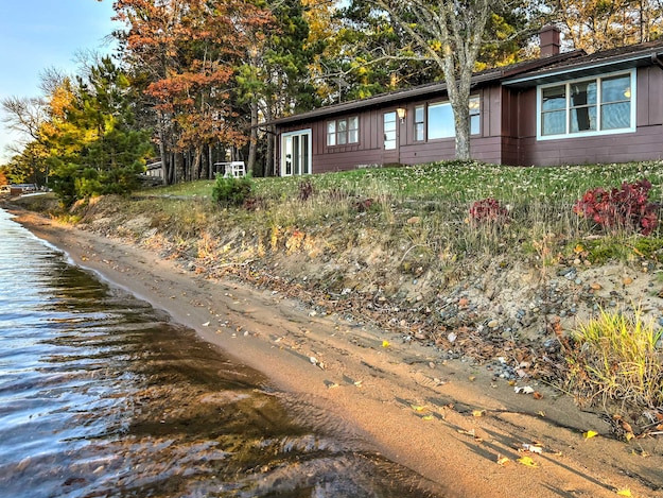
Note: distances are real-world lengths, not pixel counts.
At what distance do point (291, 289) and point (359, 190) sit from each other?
12.6 feet

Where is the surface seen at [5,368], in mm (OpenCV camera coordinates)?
(-3093, 1108, 5445)

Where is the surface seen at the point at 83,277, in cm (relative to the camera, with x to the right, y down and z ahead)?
(-498, 49, 1108)

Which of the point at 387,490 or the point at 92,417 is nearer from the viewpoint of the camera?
the point at 387,490

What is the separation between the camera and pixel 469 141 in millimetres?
15810

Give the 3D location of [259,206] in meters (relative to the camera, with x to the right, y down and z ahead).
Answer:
(-1.69, -1.13, 12.55)

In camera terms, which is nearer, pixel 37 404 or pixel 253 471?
pixel 253 471

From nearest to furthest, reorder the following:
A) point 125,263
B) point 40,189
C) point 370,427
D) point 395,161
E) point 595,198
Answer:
point 370,427, point 595,198, point 125,263, point 395,161, point 40,189

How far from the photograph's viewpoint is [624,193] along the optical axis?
19.1 feet

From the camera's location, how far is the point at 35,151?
45.5 meters

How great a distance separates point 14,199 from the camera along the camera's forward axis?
48736 mm

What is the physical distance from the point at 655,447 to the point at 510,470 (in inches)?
39.9

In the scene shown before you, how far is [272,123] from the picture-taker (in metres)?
24.5

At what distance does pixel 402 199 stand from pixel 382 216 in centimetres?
106

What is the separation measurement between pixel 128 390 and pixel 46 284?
6.63 meters

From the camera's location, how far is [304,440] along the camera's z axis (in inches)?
143

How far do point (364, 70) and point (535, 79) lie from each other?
13.9 m

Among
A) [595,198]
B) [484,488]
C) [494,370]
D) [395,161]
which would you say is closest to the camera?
[484,488]

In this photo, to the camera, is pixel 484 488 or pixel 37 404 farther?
pixel 37 404

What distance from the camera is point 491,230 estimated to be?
21.4 ft

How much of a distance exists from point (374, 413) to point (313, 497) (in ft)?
3.74

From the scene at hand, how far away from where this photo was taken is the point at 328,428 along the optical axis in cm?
382

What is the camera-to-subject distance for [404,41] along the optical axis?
2356 cm
